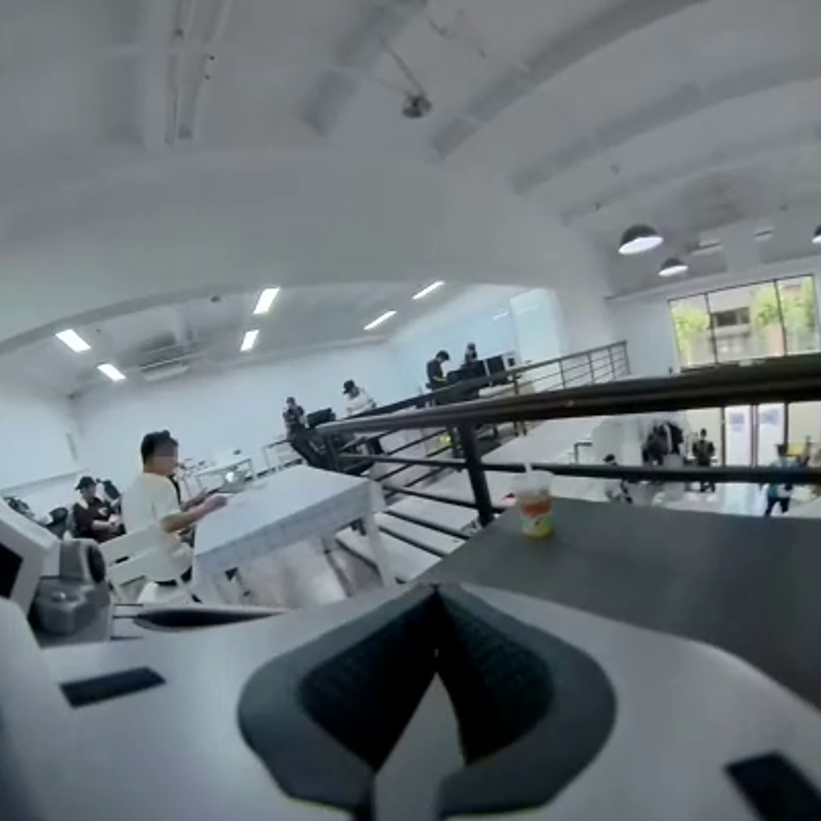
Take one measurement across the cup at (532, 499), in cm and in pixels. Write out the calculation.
True size ~ 14.0 cm
Edges: (532, 471), (532, 537)
Apparent size = 537 - 471 = 66 px
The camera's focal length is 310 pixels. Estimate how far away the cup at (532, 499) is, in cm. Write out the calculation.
Depth = focal length * true size / apparent size = 310 * 14.0 / 66 = 65.8 cm
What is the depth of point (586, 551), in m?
0.563
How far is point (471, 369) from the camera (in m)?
4.394
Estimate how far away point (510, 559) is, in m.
0.606
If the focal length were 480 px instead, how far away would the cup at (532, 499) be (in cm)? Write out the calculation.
Depth = focal length * true size / apparent size = 480 * 14.0 / 66 = 101.8 cm
